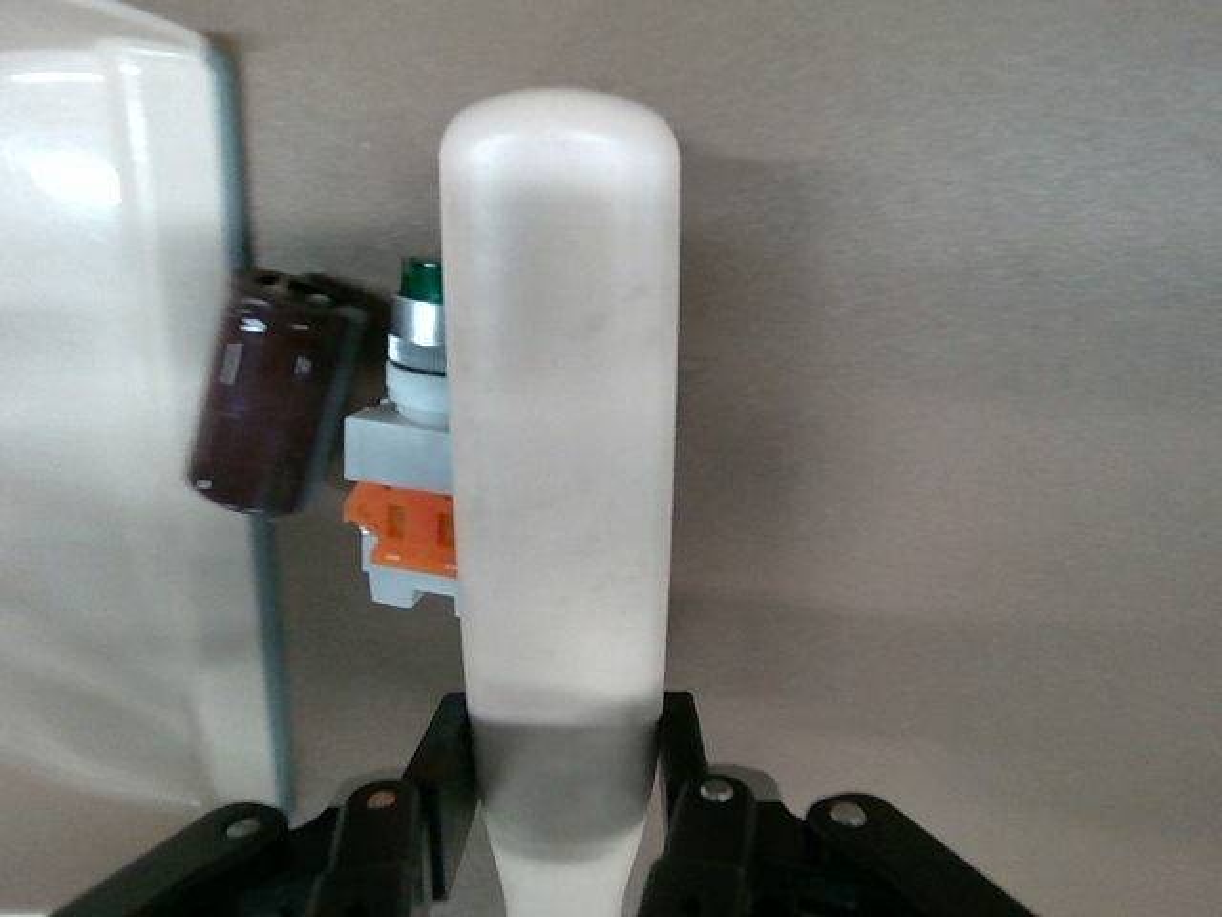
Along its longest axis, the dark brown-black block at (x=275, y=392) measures 5 cm.
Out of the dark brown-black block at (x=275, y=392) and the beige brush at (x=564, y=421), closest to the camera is the beige brush.
